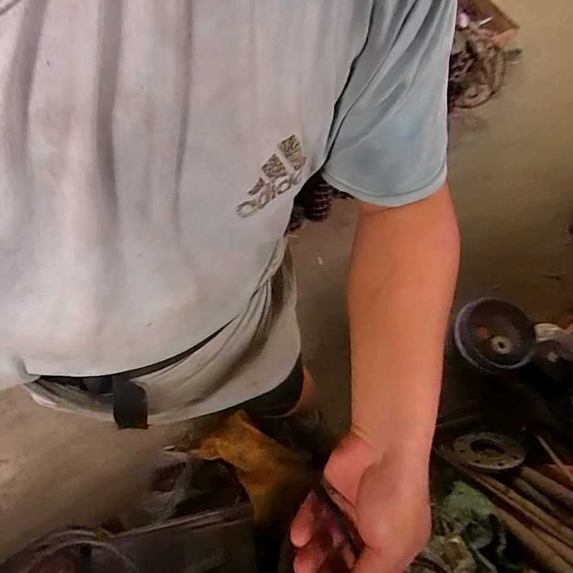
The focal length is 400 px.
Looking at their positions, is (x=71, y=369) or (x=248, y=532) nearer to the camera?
(x=71, y=369)

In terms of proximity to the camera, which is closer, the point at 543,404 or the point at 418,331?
the point at 418,331

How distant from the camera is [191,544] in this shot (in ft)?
3.828

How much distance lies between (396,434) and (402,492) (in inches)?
1.65

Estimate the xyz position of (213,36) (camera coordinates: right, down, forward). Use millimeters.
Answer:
(-34, -118, 189)

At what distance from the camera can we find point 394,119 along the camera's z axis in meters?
0.293

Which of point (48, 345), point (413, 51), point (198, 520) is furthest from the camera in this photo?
point (198, 520)

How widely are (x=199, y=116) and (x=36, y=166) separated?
8.5cm

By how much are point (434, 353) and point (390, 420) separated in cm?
7.1

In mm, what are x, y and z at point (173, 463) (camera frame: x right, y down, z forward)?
(-378, 590, 1324)

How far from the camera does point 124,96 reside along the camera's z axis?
0.616ft

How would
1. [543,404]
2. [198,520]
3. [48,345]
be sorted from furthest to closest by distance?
[543,404], [198,520], [48,345]

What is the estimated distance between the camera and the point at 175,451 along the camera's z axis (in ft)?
4.392

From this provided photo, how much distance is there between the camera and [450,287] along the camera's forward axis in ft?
1.229

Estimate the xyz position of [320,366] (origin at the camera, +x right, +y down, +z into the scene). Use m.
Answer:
(0.126, 0.295, 1.469)

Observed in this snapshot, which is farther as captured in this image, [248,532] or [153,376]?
[248,532]

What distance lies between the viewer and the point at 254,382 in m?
0.653

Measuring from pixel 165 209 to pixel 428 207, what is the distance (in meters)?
0.254

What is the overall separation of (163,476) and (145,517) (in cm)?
12.2

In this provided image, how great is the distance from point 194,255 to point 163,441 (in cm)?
126.1

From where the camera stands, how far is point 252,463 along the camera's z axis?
1.247 metres

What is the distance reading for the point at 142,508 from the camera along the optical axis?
4.092 feet

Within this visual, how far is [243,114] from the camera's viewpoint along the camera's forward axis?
0.222 meters
